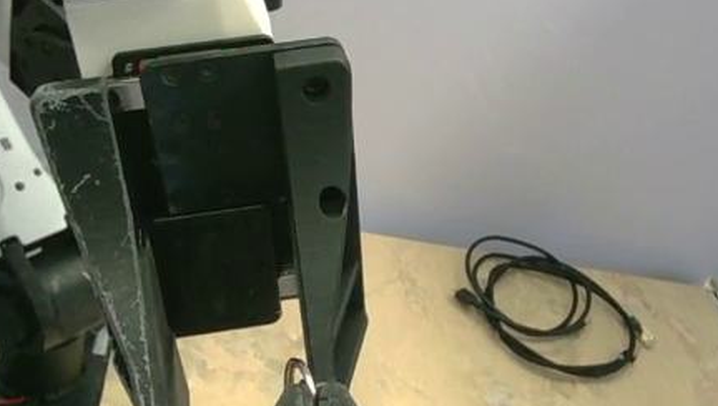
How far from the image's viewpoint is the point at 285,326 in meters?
0.677

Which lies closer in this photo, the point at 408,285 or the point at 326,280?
the point at 326,280

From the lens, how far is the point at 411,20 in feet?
2.348

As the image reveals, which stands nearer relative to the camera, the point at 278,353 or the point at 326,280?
the point at 326,280

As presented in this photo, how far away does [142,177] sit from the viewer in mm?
224

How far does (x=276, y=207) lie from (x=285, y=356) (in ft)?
1.435

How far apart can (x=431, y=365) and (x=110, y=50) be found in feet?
1.755

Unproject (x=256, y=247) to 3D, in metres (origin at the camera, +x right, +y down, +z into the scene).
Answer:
(-0.034, 0.015, 0.240)

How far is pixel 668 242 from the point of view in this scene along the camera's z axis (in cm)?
92.0

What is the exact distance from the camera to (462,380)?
683mm

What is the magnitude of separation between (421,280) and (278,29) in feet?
0.992

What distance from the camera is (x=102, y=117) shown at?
200mm

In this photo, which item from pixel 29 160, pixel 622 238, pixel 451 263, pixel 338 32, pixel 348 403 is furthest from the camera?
pixel 622 238

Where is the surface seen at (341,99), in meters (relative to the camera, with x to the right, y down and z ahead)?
(-0.005, -0.029, 0.207)

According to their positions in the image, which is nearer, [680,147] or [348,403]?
[348,403]

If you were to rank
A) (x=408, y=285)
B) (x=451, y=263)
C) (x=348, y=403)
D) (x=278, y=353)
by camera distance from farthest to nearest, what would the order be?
(x=451, y=263) → (x=408, y=285) → (x=278, y=353) → (x=348, y=403)

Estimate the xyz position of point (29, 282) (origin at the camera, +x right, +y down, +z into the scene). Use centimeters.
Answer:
(-20.9, 5.0, 44.4)

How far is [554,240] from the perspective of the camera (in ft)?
2.948

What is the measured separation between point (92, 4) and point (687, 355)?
30.92 inches

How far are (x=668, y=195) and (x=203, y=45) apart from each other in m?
0.781

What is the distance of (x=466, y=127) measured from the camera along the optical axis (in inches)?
31.15

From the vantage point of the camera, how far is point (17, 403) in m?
0.516

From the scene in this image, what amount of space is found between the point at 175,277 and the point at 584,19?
60.7 centimetres
